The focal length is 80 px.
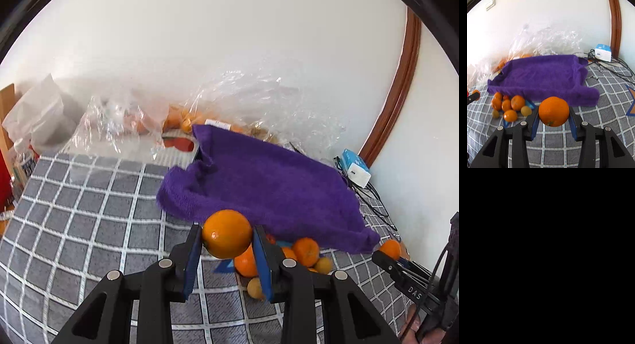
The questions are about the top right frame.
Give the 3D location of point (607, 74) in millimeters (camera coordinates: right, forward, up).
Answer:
(214, 248, 41)

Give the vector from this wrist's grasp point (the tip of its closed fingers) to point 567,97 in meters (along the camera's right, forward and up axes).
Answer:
(0.032, 0.047, 0.012)

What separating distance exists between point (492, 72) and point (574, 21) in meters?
0.532

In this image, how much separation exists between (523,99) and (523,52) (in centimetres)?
31.8

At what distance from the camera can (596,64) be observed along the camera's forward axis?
0.998 feet

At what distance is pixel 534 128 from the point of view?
0.072 meters

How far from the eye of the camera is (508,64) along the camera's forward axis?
35.9 cm

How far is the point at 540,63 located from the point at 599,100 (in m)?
0.280

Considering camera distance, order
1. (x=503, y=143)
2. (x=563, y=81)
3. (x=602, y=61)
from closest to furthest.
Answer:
(x=503, y=143) → (x=563, y=81) → (x=602, y=61)

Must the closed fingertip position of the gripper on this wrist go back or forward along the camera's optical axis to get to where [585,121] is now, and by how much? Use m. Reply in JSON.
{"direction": "forward", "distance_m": 0.019}

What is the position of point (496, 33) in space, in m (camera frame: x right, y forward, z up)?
(-0.379, 0.371, 0.351)

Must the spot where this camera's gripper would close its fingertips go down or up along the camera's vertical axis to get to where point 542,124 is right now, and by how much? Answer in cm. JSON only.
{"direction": "down", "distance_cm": 4.7}

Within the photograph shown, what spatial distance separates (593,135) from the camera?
0.170 ft

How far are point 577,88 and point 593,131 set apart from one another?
0.121m

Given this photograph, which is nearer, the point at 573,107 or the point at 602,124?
the point at 602,124

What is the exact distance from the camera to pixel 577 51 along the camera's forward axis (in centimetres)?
37.9

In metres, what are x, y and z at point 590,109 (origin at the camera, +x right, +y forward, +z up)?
(0.093, 0.163, -0.060)

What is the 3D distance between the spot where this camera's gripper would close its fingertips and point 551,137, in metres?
0.065

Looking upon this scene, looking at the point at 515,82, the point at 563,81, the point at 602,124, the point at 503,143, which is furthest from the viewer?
the point at 515,82

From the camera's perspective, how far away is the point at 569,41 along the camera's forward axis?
361 millimetres

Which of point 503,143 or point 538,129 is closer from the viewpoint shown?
point 503,143

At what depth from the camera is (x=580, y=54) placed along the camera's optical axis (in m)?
0.368

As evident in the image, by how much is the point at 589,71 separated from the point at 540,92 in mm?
191

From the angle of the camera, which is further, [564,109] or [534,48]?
[534,48]

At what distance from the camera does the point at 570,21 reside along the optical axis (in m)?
0.345

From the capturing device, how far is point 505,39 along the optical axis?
0.409 metres

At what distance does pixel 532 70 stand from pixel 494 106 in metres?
0.205
